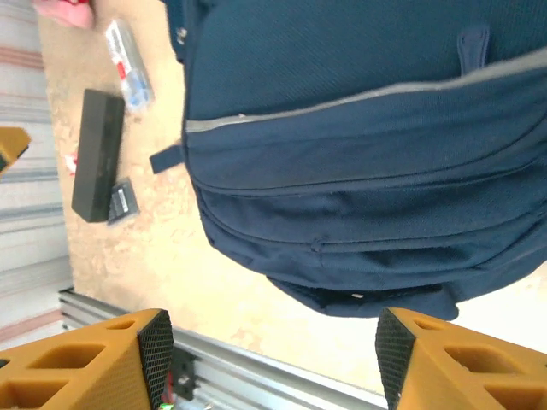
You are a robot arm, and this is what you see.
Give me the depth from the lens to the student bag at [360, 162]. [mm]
182

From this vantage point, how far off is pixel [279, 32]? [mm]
231

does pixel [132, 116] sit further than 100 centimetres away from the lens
No.

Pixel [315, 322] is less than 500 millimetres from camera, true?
Yes.

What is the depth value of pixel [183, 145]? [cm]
26.4

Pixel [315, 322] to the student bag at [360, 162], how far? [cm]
22.0

